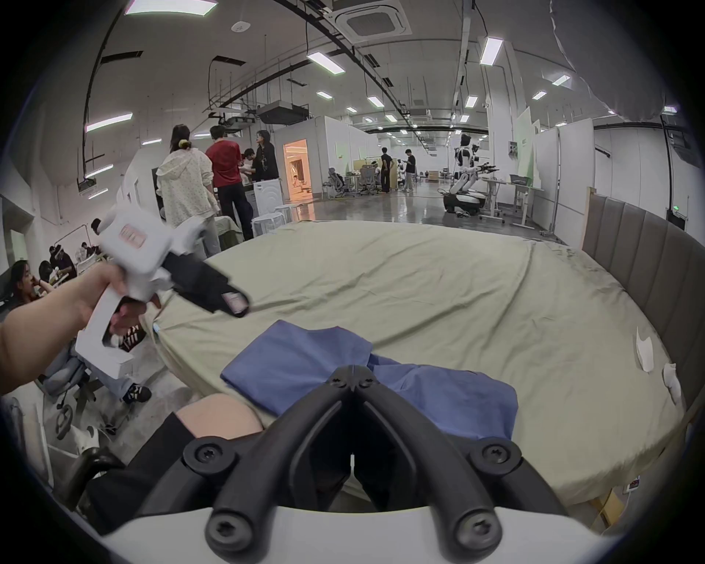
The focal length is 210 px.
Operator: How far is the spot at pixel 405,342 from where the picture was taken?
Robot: It's 359 millimeters away.
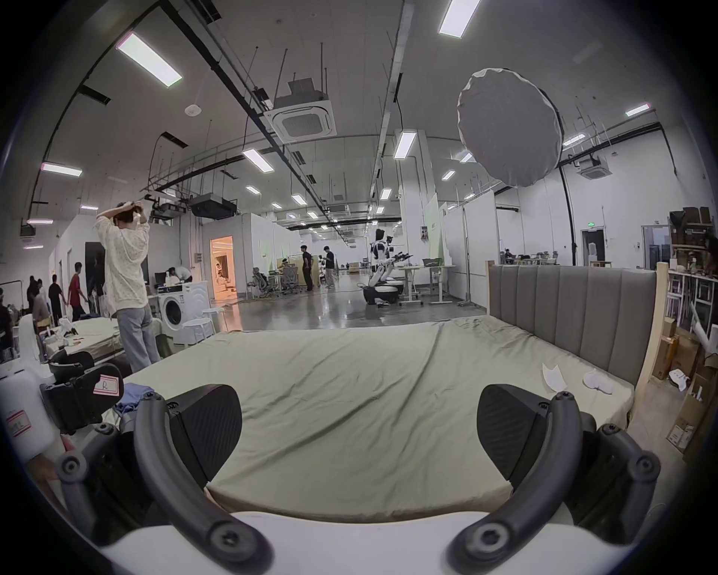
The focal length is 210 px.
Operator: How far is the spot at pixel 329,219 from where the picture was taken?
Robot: It's 8171 millimeters away.
